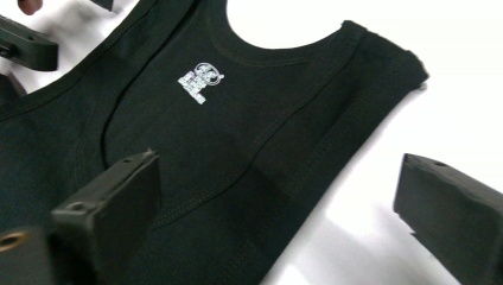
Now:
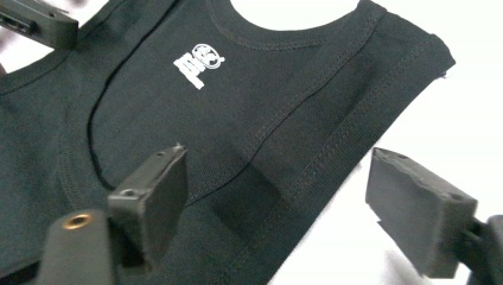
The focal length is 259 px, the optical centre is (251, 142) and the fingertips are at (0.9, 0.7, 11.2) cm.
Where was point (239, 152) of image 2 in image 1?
[238, 161]
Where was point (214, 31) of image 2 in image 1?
[213, 51]
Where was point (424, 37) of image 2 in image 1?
[400, 53]
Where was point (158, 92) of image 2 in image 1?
[164, 107]
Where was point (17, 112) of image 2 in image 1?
[38, 129]
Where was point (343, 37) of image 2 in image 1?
[329, 54]
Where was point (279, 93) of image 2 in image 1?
[272, 106]
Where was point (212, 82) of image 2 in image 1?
[213, 97]
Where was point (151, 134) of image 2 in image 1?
[158, 146]
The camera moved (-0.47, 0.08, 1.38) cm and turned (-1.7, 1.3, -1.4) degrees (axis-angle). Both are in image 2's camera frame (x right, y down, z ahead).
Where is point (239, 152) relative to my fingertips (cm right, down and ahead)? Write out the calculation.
In image 1: (238, 161)
Lens distortion: small
With the camera's turn undone = (238, 161) rotated by (1.7, -1.3, 1.4) degrees = (232, 153)
Parallax in x = 232 − 239 = -7 px, too small to triangulate
Depth ≈ 12.2 cm
Right of the camera = (x − centre x) × depth ÷ focal length = (239 − 251) × 12.2 ÷ 259 = -0.6 cm
Down from the camera = (y − centre y) × depth ÷ focal length = (152 − 142) × 12.2 ÷ 259 = 0.5 cm
Offset = (right, down, depth) − fingertips = (-0.6, 0.5, 12.2) − (0.9, 0.7, 11.2) = (-1.5, -0.2, 1.0) cm
Is that point where the fingertips would close? maybe
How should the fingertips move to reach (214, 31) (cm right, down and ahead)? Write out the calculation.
In image 1: (213, 51)
Lens distortion: small
With the camera's turn undone = (213, 51) rotated by (1.7, -1.3, 1.4) degrees = (209, 41)
Parallax in y = 41 − 31 = 10 px
Pixels from centre = 41 − 142 = -101 px
Depth = (focal length × move down − pixels from centre × move ahead) ÷ parallax = (259 × 0.08 − (-101) × 1.38) ÷ 10 = (20.72 − (-139.38)) ÷ 10 = 160.1 ÷ 10 = 16.0 cm
Right of the camera = (x − centre x) × depth ÷ focal length = (214 − 251) × 16.0 ÷ 259 = -2.3 cm
Down from the camera = (y − centre y) × depth ÷ focal length = (31 − 142) × 16.0 ÷ 259 = -6.9 cm
Offset = (right, down, depth) − fingertips = (-2.3, -6.9, 16.0) − (0.9, 0.7, 11.2) = (-3.2, -7.6, 4.8) cm
Is that point where the fingertips would close? no
